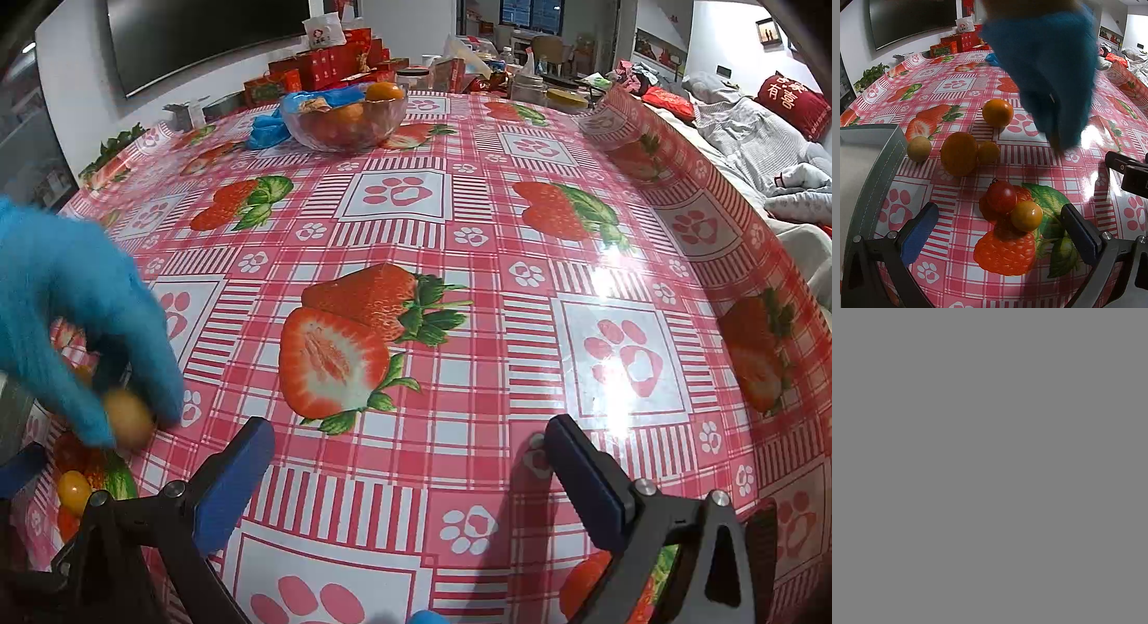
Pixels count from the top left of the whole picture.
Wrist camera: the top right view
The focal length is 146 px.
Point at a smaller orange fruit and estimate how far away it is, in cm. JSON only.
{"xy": [988, 152], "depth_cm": 13.1}
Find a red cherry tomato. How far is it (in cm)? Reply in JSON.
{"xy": [1001, 196], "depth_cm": 10.3}
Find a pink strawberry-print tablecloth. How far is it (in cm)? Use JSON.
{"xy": [974, 85], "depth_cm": 24.4}
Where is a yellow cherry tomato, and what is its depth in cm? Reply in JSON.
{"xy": [1026, 215], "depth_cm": 9.2}
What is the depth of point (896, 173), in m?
0.133
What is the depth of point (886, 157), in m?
0.114
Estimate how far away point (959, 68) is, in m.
0.317
